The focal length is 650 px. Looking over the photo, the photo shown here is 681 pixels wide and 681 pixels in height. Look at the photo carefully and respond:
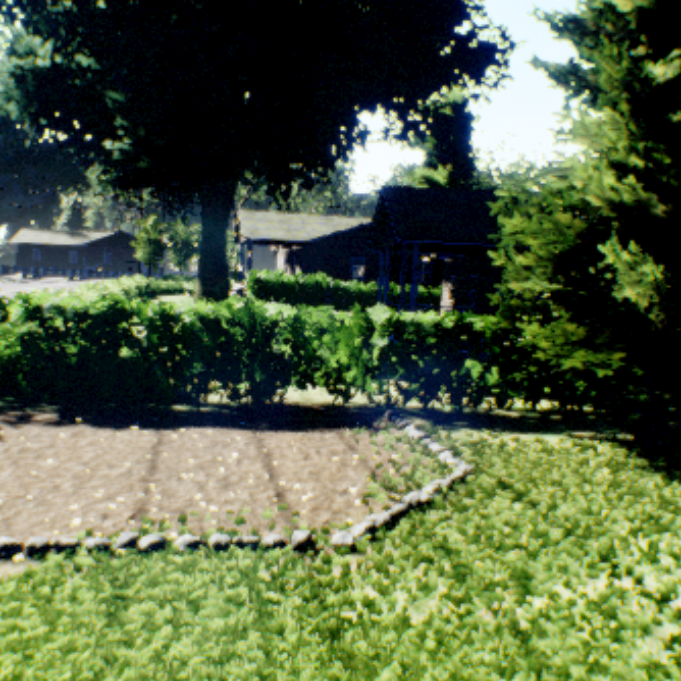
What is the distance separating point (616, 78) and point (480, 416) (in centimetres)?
590

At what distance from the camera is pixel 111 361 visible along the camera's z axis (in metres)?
10.5

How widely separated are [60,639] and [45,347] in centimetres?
795

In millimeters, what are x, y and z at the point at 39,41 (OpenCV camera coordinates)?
(-11168, -11060, 23037)

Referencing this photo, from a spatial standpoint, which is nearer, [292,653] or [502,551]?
[292,653]

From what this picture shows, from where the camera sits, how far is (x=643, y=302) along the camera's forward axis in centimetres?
878

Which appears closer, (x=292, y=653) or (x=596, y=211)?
(x=292, y=653)

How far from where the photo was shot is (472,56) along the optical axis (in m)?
33.1

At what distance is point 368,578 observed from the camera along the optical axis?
17.2ft

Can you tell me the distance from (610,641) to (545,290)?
24.3 feet

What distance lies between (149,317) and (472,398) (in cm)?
593

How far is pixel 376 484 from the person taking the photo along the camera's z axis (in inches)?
299

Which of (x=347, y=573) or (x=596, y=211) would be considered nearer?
(x=347, y=573)

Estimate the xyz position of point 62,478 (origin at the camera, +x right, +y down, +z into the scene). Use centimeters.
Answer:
(-313, 154, 718)

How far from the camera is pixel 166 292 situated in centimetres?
5068

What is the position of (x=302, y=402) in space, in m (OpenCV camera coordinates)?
(-0.74, 1.15, 12.20)

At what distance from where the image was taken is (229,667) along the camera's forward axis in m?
3.91

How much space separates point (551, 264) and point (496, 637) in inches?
277

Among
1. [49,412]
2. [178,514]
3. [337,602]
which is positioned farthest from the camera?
[49,412]

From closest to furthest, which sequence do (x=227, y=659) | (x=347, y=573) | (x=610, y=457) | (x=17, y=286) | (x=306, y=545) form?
(x=227, y=659) < (x=347, y=573) < (x=306, y=545) < (x=610, y=457) < (x=17, y=286)

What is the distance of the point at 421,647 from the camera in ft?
14.3

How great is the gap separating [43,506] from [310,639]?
11.1 feet

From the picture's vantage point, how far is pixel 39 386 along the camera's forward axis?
1124 centimetres
